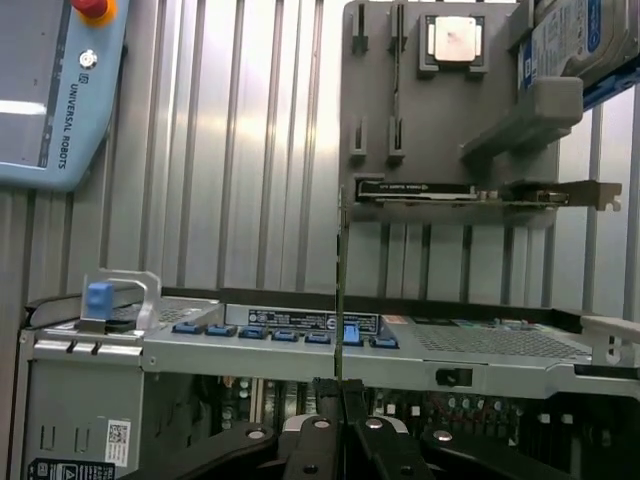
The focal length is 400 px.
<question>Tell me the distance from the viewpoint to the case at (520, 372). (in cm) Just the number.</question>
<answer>21.2</answer>
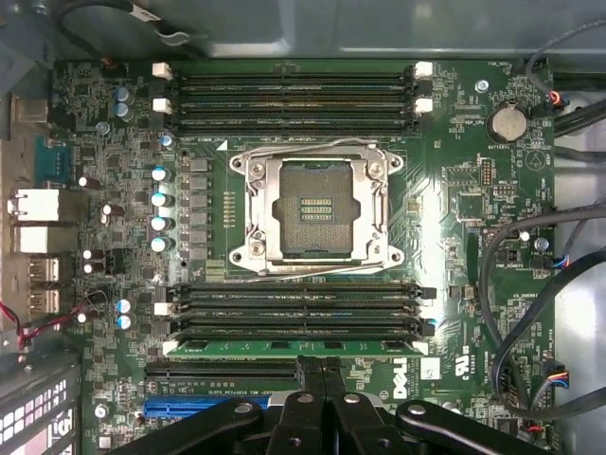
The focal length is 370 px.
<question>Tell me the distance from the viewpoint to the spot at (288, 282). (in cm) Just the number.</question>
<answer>22.1</answer>
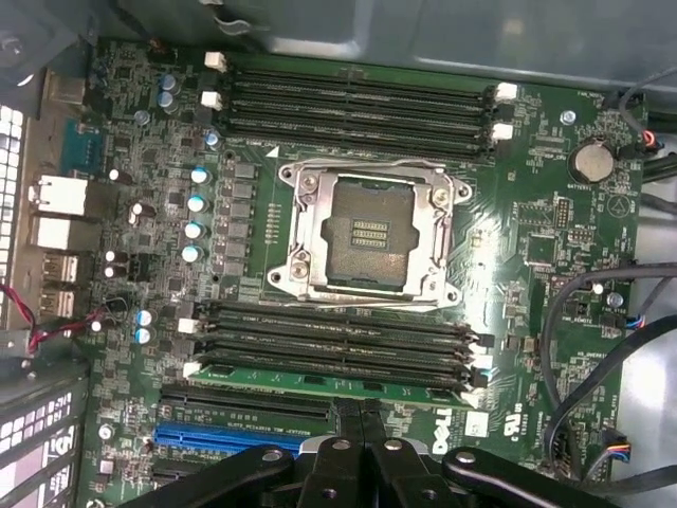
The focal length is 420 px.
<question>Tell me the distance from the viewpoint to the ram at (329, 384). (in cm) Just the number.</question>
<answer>20.3</answer>
